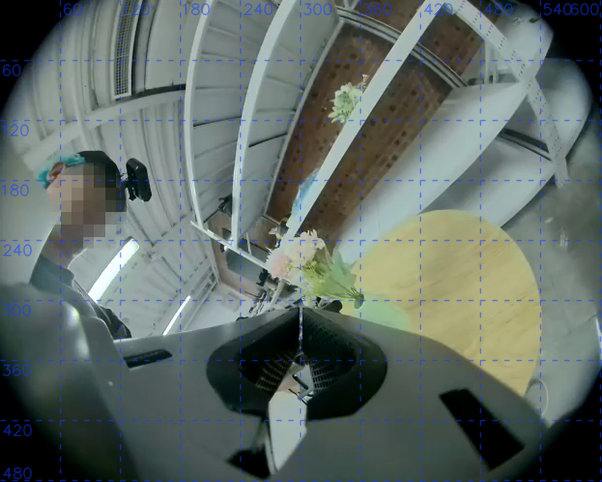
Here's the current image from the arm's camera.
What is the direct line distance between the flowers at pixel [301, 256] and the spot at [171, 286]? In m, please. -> 4.21
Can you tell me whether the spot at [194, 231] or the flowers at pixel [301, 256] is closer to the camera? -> flowers at pixel [301, 256]
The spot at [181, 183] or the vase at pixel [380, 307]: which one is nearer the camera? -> vase at pixel [380, 307]
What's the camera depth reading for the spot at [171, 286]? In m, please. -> 2.79
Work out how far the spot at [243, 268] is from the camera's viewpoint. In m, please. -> 2.31
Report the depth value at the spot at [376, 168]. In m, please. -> 1.02
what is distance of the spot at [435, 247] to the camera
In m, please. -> 0.26
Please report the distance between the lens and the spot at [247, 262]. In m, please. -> 2.13
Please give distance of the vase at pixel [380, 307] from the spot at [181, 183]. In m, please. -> 2.77
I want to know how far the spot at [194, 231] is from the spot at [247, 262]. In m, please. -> 1.83
